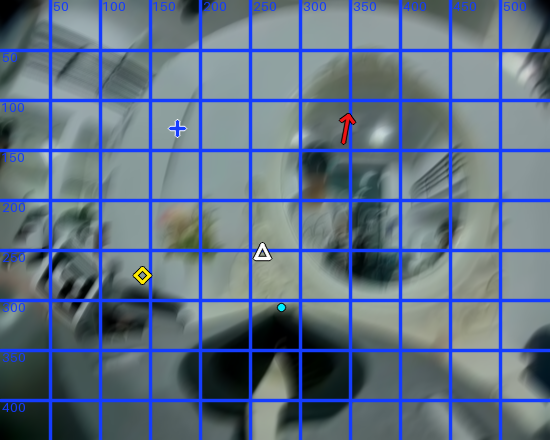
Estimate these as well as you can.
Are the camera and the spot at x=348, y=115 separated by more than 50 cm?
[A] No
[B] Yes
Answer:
A
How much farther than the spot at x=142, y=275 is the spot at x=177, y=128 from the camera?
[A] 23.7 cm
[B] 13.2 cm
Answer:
B
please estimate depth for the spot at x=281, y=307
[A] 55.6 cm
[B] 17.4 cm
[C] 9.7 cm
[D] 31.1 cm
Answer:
D
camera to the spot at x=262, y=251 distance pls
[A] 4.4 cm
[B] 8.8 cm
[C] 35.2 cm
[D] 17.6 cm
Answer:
C
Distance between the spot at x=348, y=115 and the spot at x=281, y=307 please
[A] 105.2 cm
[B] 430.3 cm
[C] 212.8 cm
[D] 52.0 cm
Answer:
D
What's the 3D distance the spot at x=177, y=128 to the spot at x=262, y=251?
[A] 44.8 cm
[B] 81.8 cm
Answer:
B
